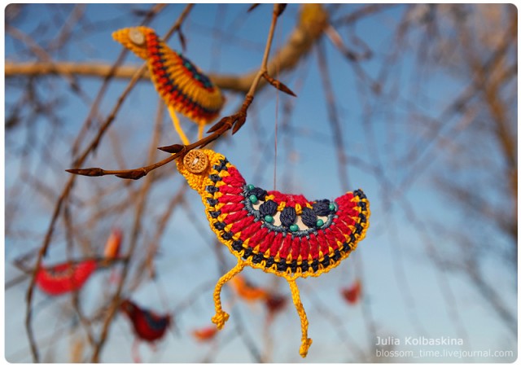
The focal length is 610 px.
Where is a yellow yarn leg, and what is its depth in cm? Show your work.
Position in the image: (302, 318)
Opposite edges: (293, 280), (305, 357)
Size in the image = √((305 - 293)² + (357 - 280)²) = 78 px
Actual size ≈ 4.2 cm
Depth = focal length · actual size / size in the image = 610 · 4.2 / 78 = 32.8 cm
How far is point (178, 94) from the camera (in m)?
0.428
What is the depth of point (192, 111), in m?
0.440
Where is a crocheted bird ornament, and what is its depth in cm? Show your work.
Position in the image: (273, 227)
Opposite edges: (177, 165), (341, 260)
Size in the image = √((341 - 177)² + (260 - 165)²) = 190 px
Actual size ≈ 10.4 cm
Depth = focal length · actual size / size in the image = 610 · 10.4 / 190 = 33.4 cm
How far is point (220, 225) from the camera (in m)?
0.329
